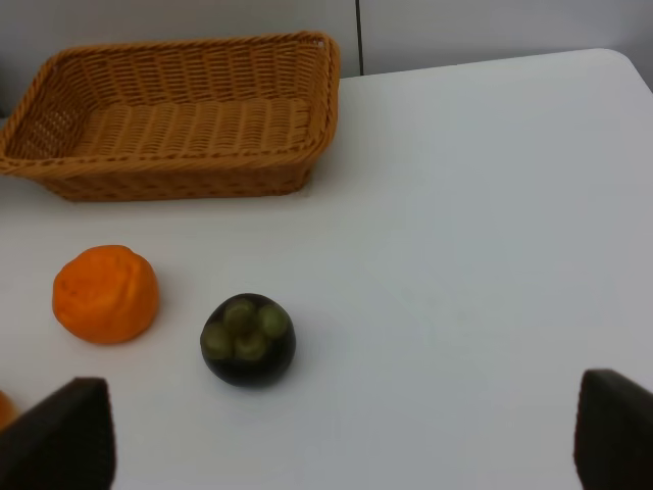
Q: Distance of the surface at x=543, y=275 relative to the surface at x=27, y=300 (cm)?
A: 38.9 cm.
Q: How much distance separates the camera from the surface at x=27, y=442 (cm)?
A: 9.2 cm.
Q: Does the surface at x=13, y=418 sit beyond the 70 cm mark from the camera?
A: No.
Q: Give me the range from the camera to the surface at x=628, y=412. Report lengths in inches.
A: 4.0 in.
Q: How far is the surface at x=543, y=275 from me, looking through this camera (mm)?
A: 459 mm.
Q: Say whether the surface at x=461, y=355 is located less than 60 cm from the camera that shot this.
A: Yes.
